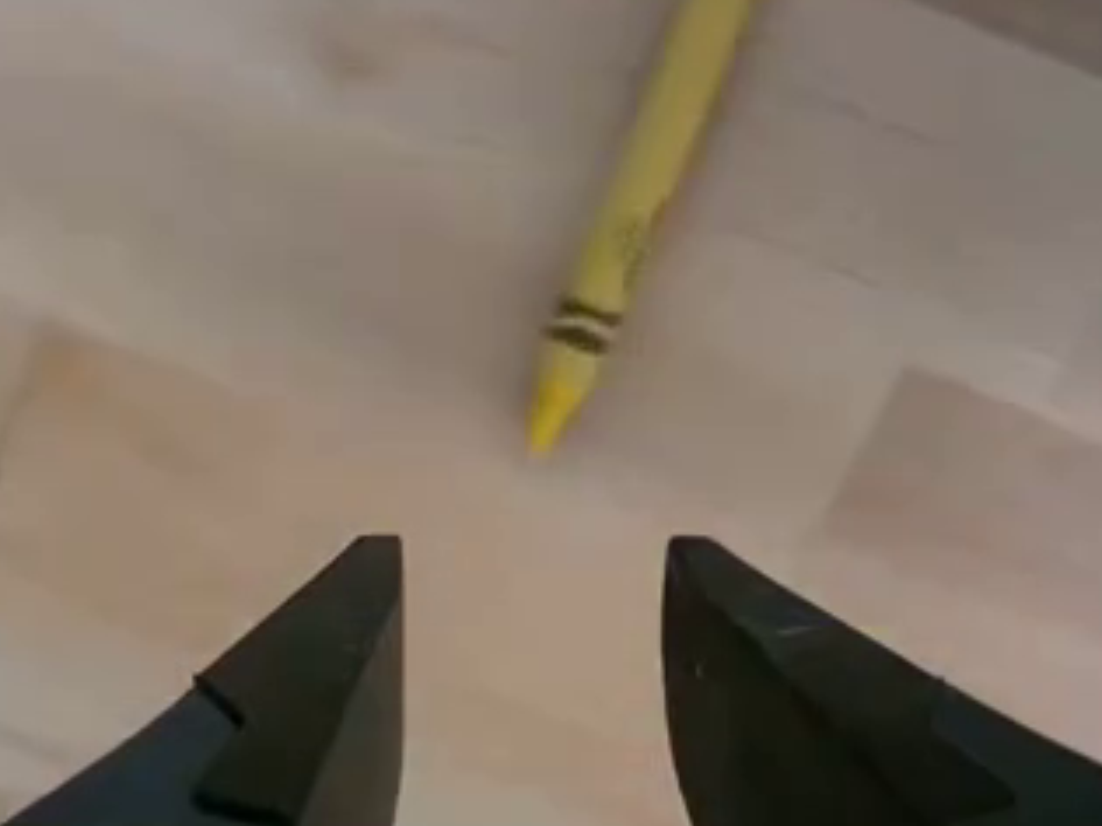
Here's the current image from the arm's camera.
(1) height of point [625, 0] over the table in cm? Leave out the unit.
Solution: 0.0
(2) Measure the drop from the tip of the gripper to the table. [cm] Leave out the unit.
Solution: 6.6
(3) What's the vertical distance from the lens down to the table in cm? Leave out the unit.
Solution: 16.5
